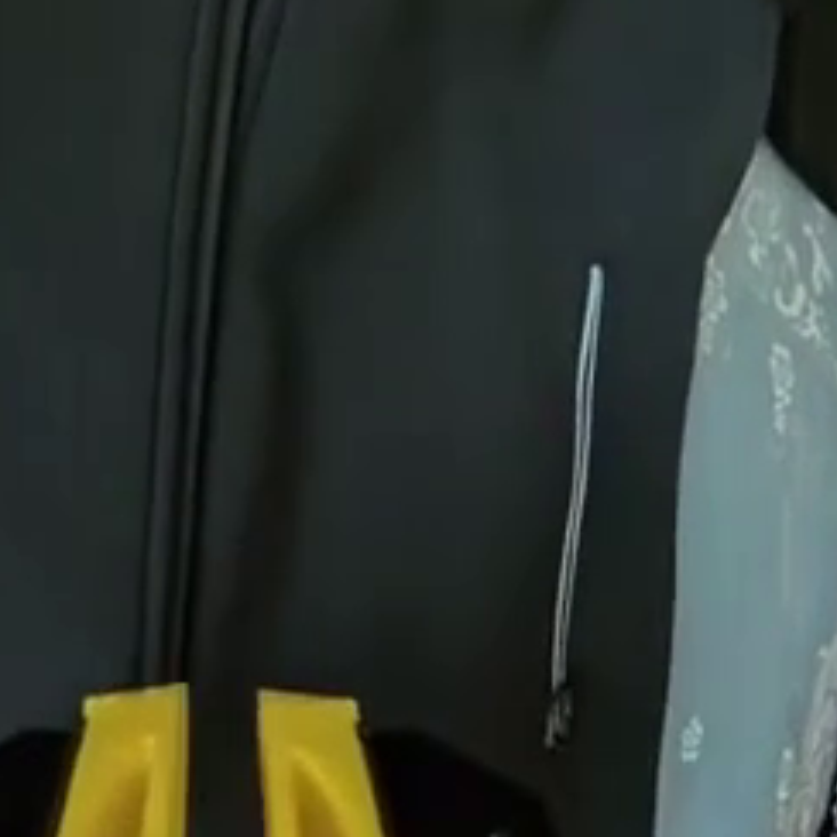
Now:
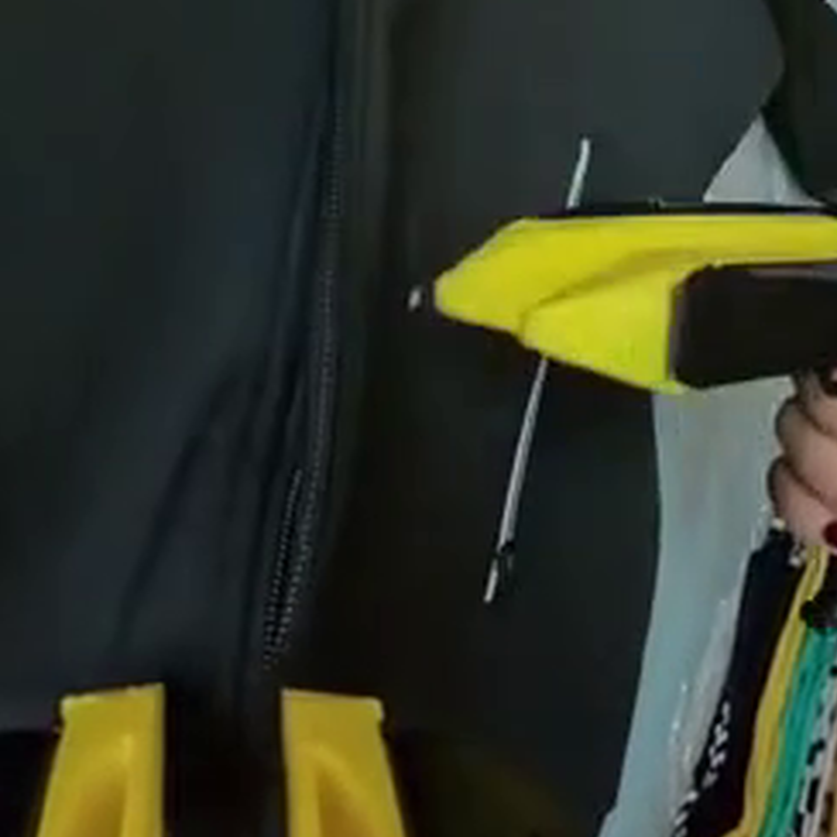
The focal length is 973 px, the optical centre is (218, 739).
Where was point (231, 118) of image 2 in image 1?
[42, 297]
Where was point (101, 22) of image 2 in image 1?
out of view
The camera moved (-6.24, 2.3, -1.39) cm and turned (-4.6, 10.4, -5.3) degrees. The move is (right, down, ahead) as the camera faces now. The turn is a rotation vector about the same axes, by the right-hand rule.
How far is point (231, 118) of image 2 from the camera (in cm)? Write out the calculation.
In image 1: (42, 297)
Lens distortion: too large to triangulate
Depth ≈ 18.5 cm
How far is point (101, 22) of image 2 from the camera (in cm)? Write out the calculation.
In image 1: out of view, so can't triangulate
Depth ≈ 15.5 cm
